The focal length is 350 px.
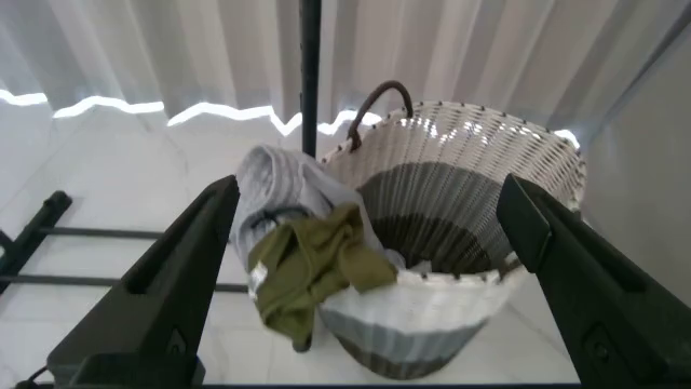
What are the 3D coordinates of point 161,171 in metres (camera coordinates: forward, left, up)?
(1.082, 0.562, 0.072)

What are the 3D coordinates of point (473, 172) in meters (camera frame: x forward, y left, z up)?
(0.733, -0.278, 0.047)

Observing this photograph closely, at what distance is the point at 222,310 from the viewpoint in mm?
806

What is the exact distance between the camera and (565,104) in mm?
1277

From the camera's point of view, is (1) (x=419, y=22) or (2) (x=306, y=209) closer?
(2) (x=306, y=209)

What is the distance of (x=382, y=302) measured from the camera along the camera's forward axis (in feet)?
1.480

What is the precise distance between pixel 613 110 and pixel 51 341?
158.9 cm

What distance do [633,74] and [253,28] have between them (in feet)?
4.148

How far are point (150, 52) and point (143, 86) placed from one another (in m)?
0.189

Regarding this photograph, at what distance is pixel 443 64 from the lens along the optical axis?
117.7 cm

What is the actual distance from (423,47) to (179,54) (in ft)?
2.727

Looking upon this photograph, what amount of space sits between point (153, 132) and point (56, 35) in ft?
1.488

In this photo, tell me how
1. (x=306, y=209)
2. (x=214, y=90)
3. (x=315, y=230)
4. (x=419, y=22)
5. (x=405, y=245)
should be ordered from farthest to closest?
(x=214, y=90)
(x=419, y=22)
(x=405, y=245)
(x=306, y=209)
(x=315, y=230)

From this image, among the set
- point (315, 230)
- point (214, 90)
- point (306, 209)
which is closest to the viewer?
point (315, 230)

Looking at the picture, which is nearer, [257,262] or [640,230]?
[257,262]

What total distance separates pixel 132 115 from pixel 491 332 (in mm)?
1355

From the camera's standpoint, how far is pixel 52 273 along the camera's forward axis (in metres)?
0.827

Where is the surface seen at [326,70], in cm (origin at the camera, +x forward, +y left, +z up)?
(116.1, 5.0, 41.2)

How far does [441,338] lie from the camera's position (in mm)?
527

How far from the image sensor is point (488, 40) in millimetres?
1107

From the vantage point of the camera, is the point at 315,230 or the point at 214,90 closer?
the point at 315,230

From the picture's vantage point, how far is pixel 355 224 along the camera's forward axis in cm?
42.8

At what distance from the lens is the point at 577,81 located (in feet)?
3.960
